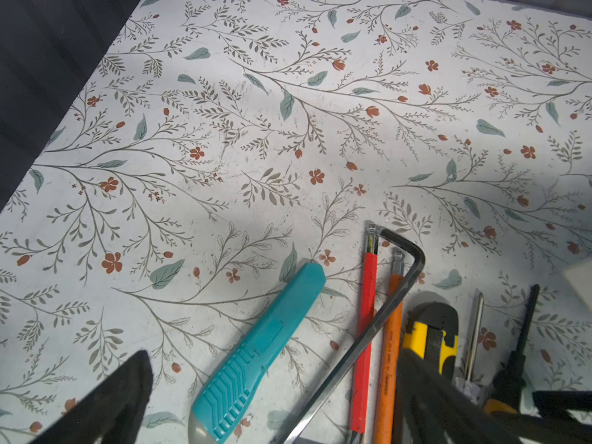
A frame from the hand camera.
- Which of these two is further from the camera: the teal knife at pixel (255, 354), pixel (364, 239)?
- pixel (364, 239)
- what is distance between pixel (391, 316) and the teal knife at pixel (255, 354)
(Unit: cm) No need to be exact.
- roughly 12 centimeters
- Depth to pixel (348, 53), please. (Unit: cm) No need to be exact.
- roughly 32 centimeters
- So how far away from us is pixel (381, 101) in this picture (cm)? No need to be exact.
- roughly 30 centimeters
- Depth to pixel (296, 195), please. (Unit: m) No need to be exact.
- roughly 0.25 meters
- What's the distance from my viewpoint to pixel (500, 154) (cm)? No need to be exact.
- roughly 29 centimeters
